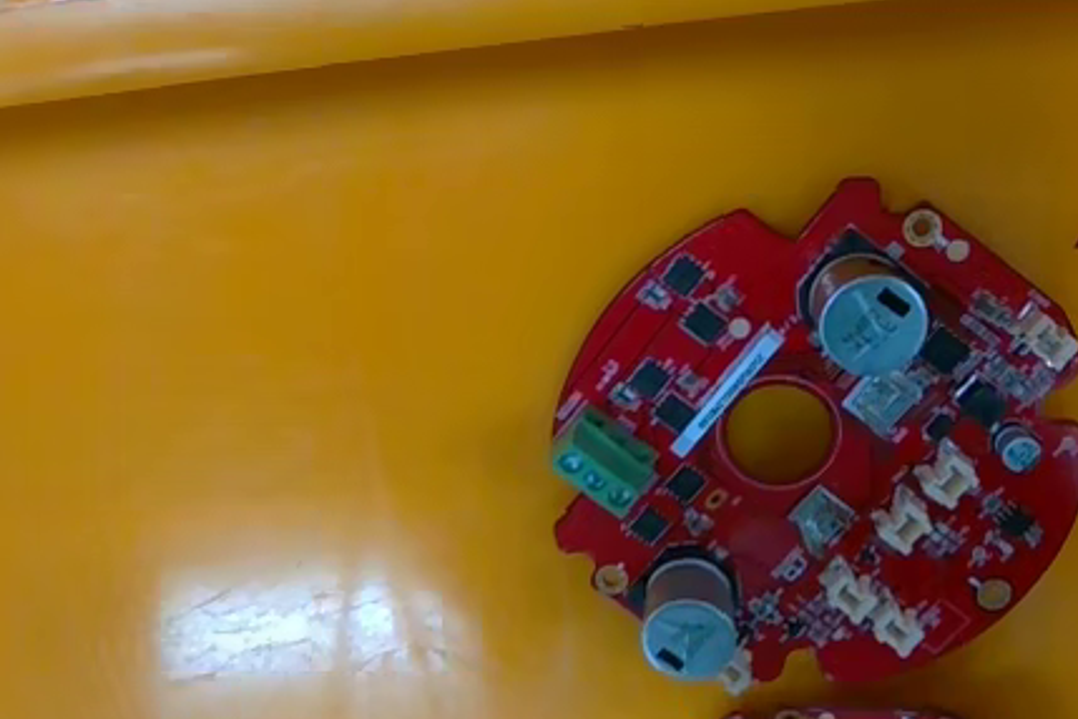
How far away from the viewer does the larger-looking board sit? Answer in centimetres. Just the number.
17.5

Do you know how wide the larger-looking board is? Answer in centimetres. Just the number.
9.2

